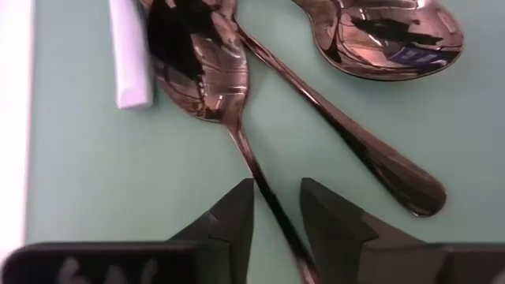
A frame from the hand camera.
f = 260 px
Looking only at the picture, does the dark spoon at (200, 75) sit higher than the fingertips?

yes

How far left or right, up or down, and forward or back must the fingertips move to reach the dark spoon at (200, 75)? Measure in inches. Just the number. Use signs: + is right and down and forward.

-1.2, -1.8, 0.3

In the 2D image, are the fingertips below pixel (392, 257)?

no

